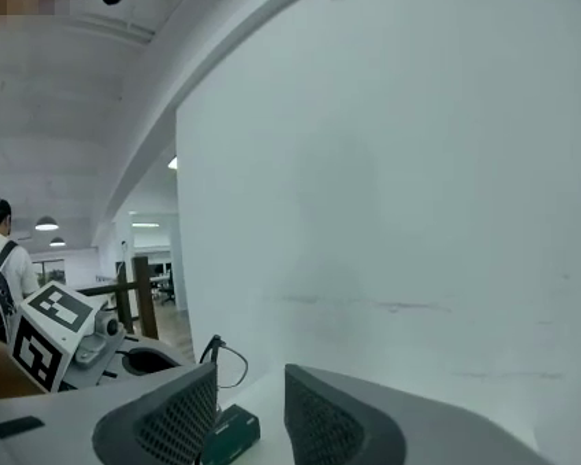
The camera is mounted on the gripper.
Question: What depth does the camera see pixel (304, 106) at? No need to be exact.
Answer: Somewhere near 60 centimetres.

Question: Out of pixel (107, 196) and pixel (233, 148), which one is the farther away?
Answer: Looks like pixel (107, 196).

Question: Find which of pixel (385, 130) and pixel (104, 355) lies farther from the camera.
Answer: Looks like pixel (385, 130).

